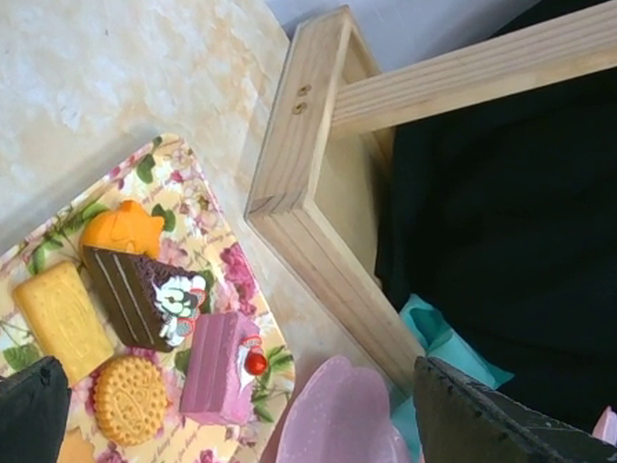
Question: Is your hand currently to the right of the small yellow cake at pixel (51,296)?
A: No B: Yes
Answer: B

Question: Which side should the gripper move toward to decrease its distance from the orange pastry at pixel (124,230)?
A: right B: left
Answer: B

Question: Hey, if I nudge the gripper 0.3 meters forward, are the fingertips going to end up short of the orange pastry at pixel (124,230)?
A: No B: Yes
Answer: A

